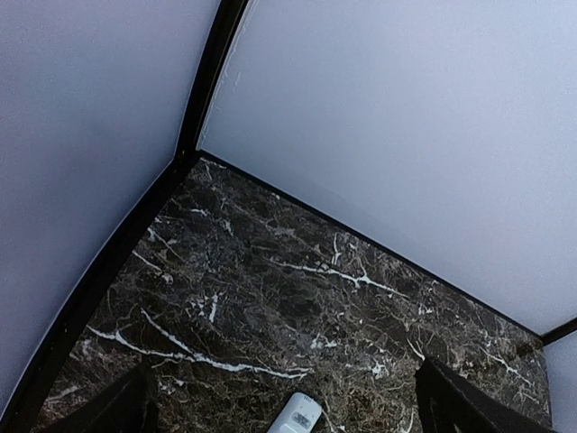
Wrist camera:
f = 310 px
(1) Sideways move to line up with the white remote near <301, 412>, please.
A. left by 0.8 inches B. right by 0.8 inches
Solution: B
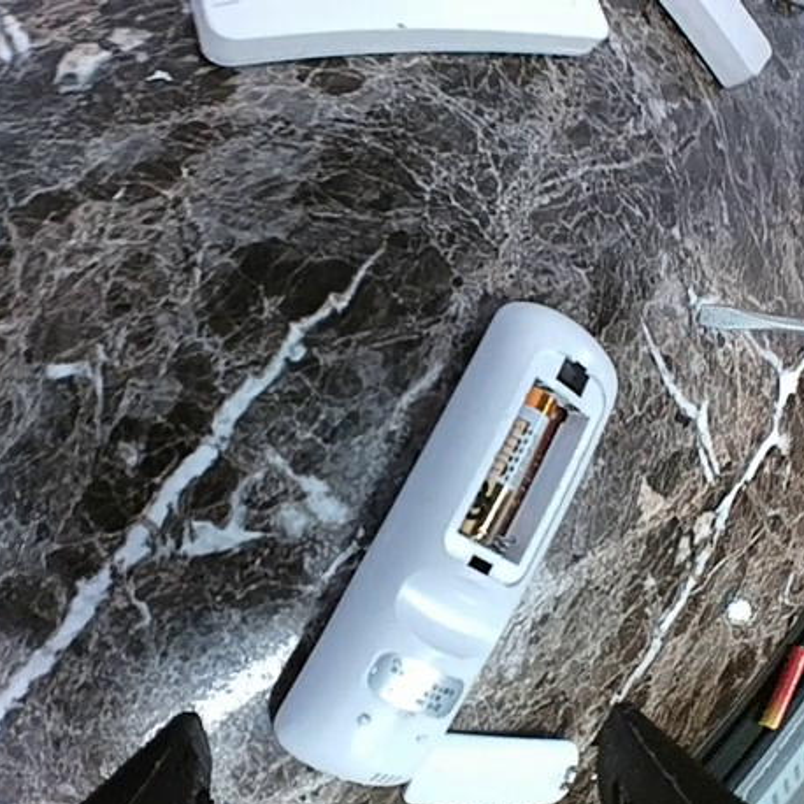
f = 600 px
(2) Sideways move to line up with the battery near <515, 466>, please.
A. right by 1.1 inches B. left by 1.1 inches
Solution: A
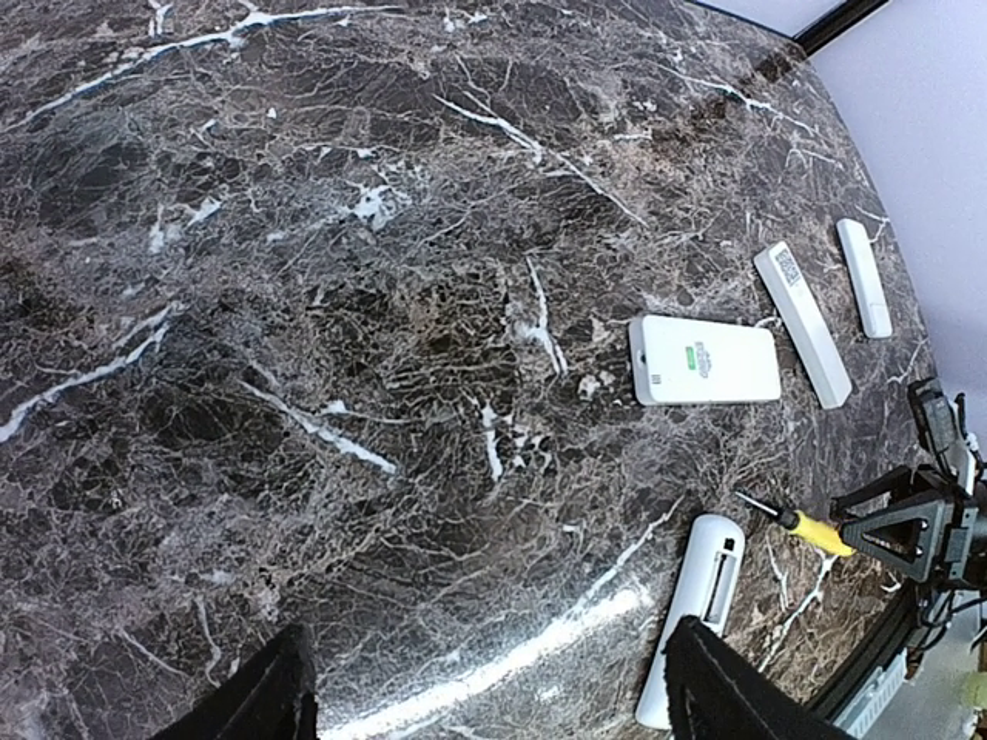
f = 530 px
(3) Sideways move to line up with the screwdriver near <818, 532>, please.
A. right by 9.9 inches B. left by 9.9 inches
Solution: A
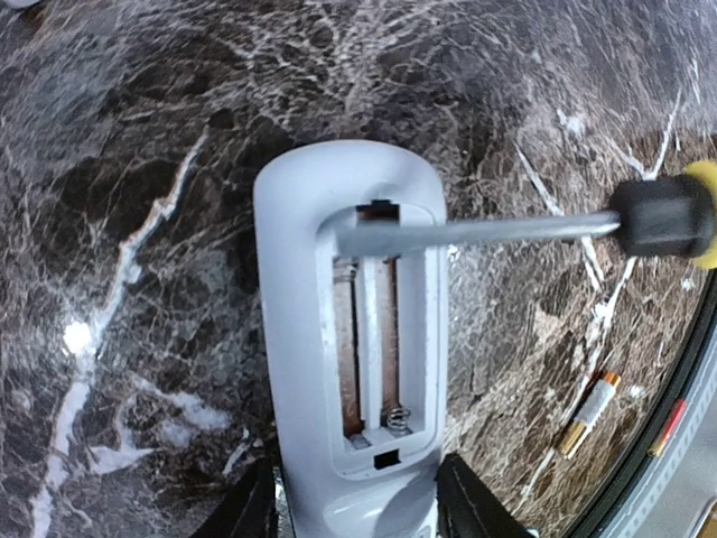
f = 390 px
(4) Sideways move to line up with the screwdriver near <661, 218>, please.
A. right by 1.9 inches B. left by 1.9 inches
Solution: A
